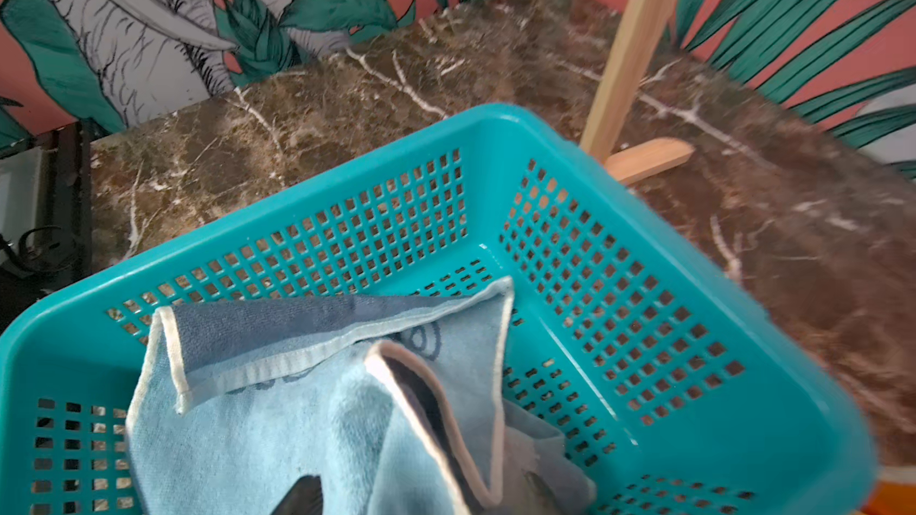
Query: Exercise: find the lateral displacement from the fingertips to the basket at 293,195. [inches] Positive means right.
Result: -3.1
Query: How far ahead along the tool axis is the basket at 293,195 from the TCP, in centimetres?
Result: 16.9
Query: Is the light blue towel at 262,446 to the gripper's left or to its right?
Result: left
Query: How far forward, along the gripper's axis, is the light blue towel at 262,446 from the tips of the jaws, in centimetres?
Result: 10.0
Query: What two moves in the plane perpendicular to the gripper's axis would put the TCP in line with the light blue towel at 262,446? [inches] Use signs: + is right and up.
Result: [-3.8, -4.0]
